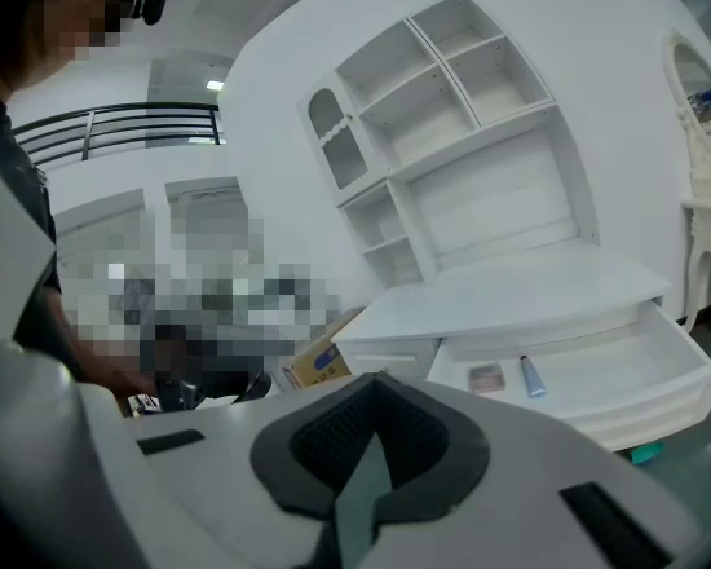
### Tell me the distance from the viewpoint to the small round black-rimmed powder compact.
This photo doesn't show any small round black-rimmed powder compact.

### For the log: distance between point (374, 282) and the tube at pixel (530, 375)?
Somewhere around 0.780 m.

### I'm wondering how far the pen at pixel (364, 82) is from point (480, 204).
I don't see the pen anywhere in the frame.

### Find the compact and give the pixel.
(485, 380)

